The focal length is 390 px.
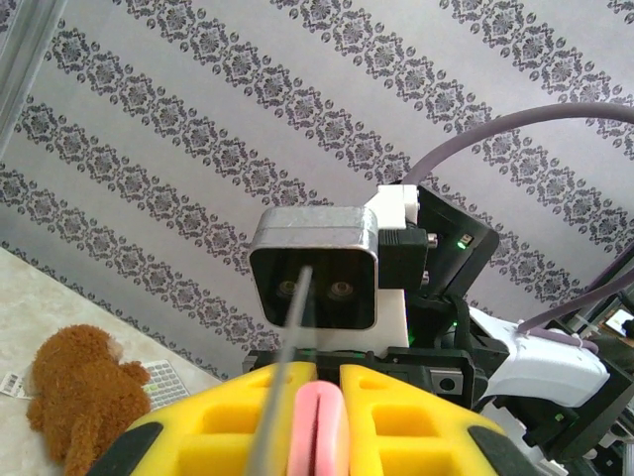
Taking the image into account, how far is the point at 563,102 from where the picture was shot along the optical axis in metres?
0.605

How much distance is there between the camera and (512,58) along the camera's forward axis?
58.9cm

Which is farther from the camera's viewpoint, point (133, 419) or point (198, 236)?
point (198, 236)

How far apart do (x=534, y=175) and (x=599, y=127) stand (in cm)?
11.8

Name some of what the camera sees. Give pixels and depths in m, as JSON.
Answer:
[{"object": "brown plush toy", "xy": [84, 397], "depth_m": 0.439}, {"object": "white remote control", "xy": [164, 375], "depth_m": 0.621}]

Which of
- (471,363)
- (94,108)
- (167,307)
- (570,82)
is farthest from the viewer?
(167,307)

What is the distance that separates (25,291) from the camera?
612mm

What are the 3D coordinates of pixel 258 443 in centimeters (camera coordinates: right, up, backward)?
(-0.8, -3.1, -5.9)

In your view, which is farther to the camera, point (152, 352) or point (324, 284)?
point (152, 352)

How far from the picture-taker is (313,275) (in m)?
0.132

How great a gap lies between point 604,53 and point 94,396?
0.842 m

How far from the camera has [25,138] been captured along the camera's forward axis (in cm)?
66.4

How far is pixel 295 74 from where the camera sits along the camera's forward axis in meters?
0.614

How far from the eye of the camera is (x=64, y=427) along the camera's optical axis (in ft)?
1.387

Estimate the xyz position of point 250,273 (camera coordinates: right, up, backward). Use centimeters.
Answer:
(-11.0, -5.8, -71.4)

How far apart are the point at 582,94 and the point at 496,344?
526 mm

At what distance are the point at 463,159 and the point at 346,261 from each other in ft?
1.911

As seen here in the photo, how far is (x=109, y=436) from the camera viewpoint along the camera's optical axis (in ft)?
1.403
